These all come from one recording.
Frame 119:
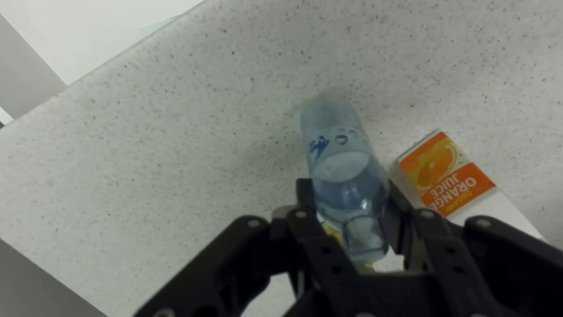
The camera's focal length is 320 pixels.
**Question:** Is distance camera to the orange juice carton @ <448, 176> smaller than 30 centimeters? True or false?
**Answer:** true

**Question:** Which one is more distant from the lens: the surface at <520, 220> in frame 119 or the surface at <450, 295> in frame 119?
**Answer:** the surface at <520, 220> in frame 119

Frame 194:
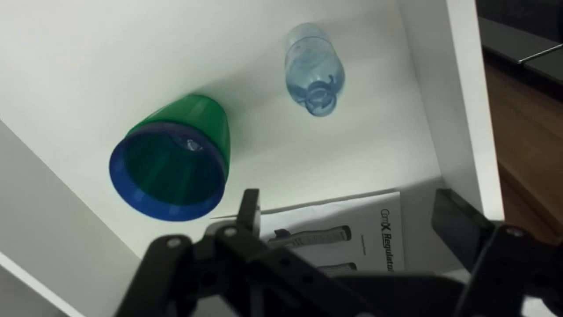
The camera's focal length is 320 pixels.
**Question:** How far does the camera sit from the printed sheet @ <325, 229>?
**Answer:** approximately 37 centimeters

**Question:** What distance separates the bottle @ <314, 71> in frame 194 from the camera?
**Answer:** approximately 19 centimeters

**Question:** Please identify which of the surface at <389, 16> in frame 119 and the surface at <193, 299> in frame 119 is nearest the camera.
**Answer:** the surface at <193, 299> in frame 119

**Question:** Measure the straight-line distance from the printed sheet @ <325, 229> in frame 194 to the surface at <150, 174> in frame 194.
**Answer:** approximately 20 centimeters

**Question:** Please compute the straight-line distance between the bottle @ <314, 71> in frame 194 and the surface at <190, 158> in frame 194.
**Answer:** approximately 16 centimeters

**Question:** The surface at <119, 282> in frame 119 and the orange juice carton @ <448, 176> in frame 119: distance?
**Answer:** approximately 32 centimeters

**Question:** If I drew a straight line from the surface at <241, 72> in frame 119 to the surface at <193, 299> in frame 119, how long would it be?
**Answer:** approximately 17 centimeters

